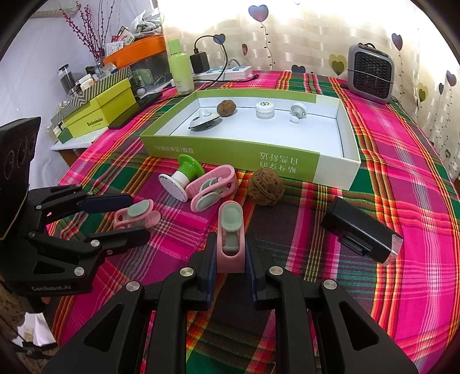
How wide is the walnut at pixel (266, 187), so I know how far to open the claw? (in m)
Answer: 0.027 m
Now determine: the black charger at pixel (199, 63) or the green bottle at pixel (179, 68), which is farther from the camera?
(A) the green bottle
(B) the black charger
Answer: B
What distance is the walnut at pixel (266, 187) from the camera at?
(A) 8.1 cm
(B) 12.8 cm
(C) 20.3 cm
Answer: B
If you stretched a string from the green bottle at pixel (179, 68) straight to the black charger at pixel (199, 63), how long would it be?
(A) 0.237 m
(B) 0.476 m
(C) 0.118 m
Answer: C
